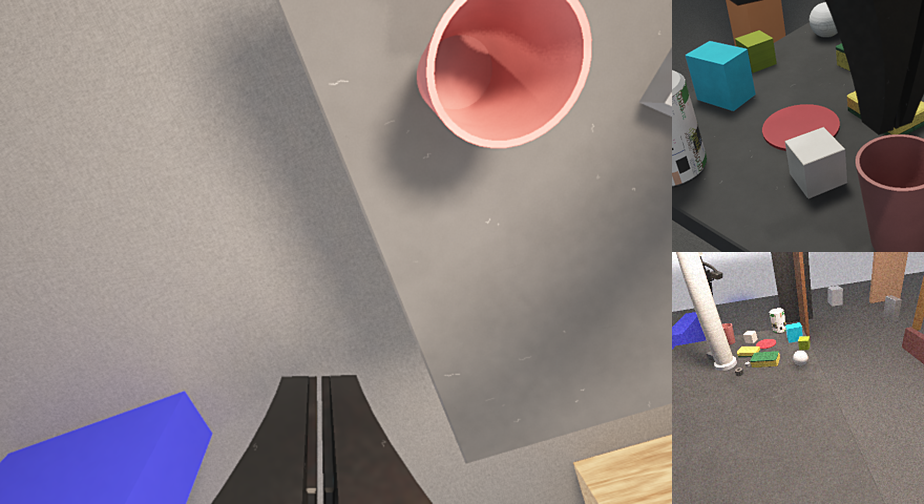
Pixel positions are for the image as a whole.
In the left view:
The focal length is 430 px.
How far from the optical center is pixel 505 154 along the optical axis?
0.282 meters

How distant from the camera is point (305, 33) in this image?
0.259 meters

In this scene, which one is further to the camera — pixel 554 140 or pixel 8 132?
pixel 8 132

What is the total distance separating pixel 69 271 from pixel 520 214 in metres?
1.238

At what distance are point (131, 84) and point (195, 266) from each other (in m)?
0.476

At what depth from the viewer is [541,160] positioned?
28.3 cm

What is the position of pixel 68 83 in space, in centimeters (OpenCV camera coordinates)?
(-63.1, -39.8, 101.0)

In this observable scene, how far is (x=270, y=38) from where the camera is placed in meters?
0.971

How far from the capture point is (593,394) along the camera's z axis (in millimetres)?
348

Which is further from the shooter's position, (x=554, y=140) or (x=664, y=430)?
(x=664, y=430)

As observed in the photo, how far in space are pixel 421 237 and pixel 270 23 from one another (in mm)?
853

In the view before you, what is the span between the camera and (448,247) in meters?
0.305

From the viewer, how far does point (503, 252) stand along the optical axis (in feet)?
1.004

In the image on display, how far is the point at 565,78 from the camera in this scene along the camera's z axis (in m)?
0.192

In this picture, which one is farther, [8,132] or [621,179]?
[8,132]

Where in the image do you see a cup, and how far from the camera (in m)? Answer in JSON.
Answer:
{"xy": [505, 67], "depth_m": 0.244}

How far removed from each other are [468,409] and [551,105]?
25.5 cm

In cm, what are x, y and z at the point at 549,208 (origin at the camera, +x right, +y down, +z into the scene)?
(14.6, -3.0, 29.4)
